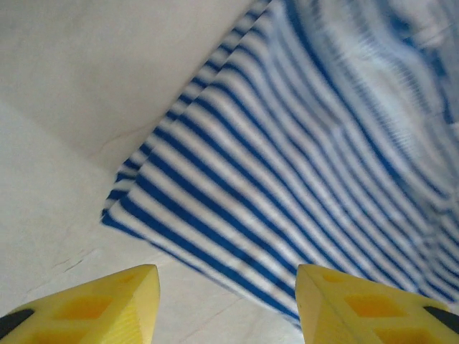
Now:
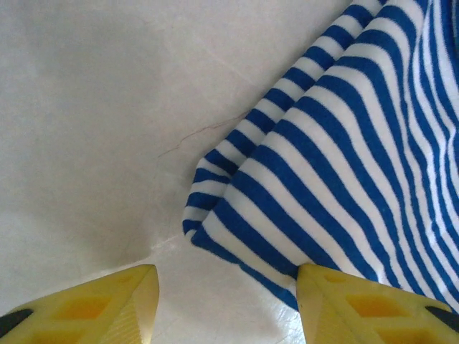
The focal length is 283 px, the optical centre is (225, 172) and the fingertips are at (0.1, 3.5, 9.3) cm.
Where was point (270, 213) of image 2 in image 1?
[160, 197]
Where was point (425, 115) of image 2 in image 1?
[299, 116]
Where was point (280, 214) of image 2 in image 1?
[168, 198]
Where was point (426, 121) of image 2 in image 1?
[301, 121]
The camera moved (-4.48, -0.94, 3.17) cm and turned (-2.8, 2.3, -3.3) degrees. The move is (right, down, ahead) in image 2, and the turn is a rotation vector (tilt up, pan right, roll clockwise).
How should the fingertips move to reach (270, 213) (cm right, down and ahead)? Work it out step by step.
Same point in image 1: (160, 197)
Lens distortion: small
With the camera's turn undone = (160, 197) rotated by (2.8, -2.3, 3.3) degrees = (147, 179)
Parallax in x = 147 - 270 = -123 px
Pixels from centre = 147 - 225 = -78 px
Depth = (focal length * move right - pixels from centre * move ahead) / parallax = (283 * (-4.48) - (-78) * 3.17) / (-123) = (-1267.84 - (-247.26)) / (-123) = -1020.58 / (-123) = 8.3 cm
Right of the camera = (x - centre x) * depth / focal length = (270 - 225) * 8.3 / 283 = 1.3 cm
Down from the camera = (y - centre y) * depth / focal length = (213 - 172) * 8.3 / 283 = 1.2 cm
Offset = (right, down, depth) - fingertips = (1.3, 1.2, 8.3) - (0.1, 3.5, 9.3) = (1.2, -2.3, -1.0) cm
Between the fingers? no
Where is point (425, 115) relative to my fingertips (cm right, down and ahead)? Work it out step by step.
Same point in image 1: (299, 116)
Lens distortion: small
With the camera's turn undone = (299, 116) rotated by (2.8, -2.3, 3.3) degrees = (291, 106)
Parallax in x = 291 - 425 = -134 px
Pixels from centre = 291 - 225 = 66 px
Depth = (focal length * move right - pixels from centre * move ahead) / parallax = (283 * (-4.48) - 66 * 3.17) / (-134) = (-1267.84 - 209.22) / (-134) = -1477.06 / (-134) = 11.0 cm
Right of the camera: about 7.9 cm
Down from the camera: about -2.3 cm
Offset = (right, down, depth) - fingertips = (7.9, -2.3, 11.0) - (0.1, 3.5, 9.3) = (7.8, -5.8, 1.7) cm
Between the fingers? no
